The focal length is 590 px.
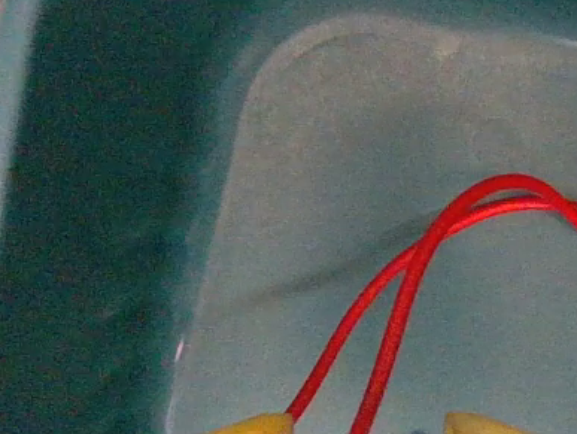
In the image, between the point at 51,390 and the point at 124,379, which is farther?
the point at 124,379

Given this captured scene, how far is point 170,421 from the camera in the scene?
15.5 cm

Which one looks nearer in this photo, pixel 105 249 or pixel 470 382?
pixel 105 249

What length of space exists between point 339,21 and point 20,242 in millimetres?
84

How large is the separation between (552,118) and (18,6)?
10.9 centimetres

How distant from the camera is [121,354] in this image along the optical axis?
137 mm

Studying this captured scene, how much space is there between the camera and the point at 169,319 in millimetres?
149

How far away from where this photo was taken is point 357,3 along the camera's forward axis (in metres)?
0.135

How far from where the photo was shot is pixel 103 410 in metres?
0.135

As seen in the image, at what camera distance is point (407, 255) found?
0.460ft

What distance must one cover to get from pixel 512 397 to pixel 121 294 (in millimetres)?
96

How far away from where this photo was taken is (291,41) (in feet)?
0.457

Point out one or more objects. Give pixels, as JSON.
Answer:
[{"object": "red wire", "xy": [543, 200]}]

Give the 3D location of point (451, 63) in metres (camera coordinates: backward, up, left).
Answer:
(-0.134, 0.036, -0.038)

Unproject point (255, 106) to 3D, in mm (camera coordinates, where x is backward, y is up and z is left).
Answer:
(-143, 26, 7)

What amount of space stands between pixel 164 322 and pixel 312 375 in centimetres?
3.9

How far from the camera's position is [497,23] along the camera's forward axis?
0.130 m

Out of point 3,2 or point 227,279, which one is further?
point 227,279
